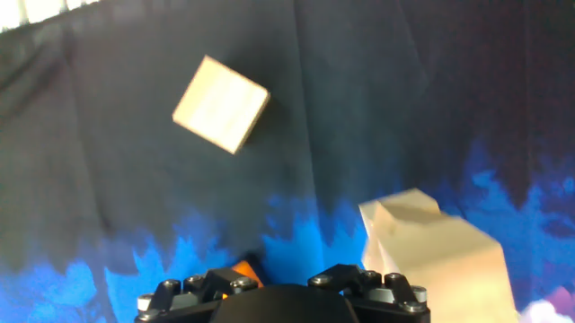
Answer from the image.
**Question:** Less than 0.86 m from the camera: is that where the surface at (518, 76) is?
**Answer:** yes

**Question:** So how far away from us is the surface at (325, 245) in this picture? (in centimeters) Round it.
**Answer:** around 42 cm

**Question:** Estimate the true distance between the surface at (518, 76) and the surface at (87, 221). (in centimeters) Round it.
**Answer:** around 45 cm

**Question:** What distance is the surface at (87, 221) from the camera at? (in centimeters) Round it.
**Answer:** around 41 cm

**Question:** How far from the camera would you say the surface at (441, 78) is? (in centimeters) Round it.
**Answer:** around 40 cm

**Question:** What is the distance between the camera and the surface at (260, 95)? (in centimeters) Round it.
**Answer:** around 34 cm

